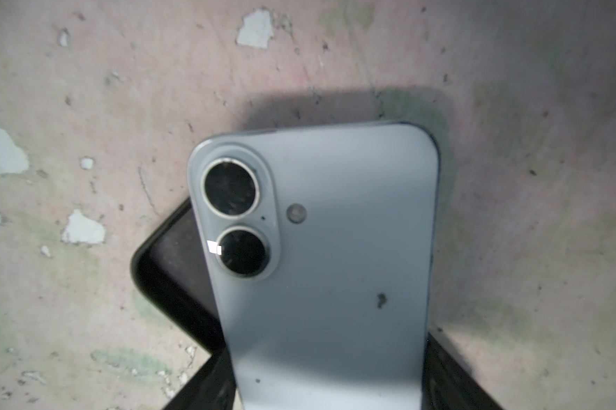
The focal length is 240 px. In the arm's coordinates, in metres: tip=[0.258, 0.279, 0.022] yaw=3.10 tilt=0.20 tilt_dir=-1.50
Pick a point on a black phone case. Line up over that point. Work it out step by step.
Black phone case: at (169, 270)
Going straight down, the gripper lands at: (322, 350)
Offset right in the image ≈ -0.062 m
Offset up in the image ≈ 0.028 m
Image right, in the arm's axes = (cos(yaw), sin(yaw)) = (cos(3.10), sin(3.10)) = (-0.999, 0.042)
Image up, in the arm's axes = (-sin(yaw), cos(yaw)) = (-0.042, -0.999)
Move = offset right · image right + offset up · image up = -0.062 · (-0.999, 0.042) + 0.028 · (-0.042, -0.999) = (0.061, -0.031) m
New position = tip + move = (0.258, 0.279) + (0.061, -0.031) = (0.319, 0.248) m
Distance to move = √(0.061² + (-0.031)²) = 0.068 m
Lined up to begin with (within 0.02 m)? 0.068 ≥ 0.02, so no
